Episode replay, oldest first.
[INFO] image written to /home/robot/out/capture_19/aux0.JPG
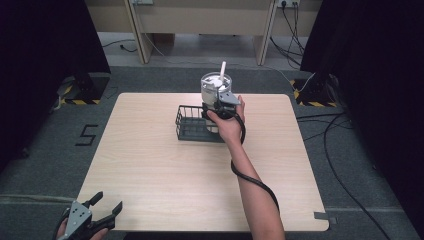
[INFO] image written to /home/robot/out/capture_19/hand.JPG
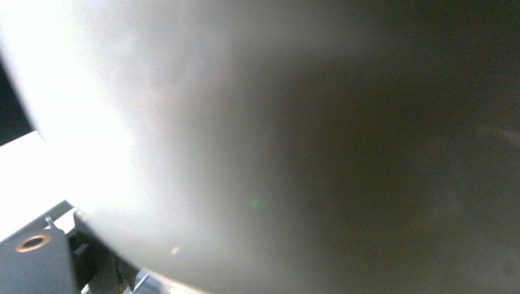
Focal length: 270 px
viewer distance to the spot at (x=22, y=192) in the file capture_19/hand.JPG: 32cm.
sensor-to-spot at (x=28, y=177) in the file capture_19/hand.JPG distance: 34cm.
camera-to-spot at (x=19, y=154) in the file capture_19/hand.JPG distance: 39cm.
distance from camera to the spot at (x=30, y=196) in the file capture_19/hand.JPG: 32cm.
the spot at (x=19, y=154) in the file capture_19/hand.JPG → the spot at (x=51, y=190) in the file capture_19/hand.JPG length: 12cm.
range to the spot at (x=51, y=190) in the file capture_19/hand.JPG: 33cm.
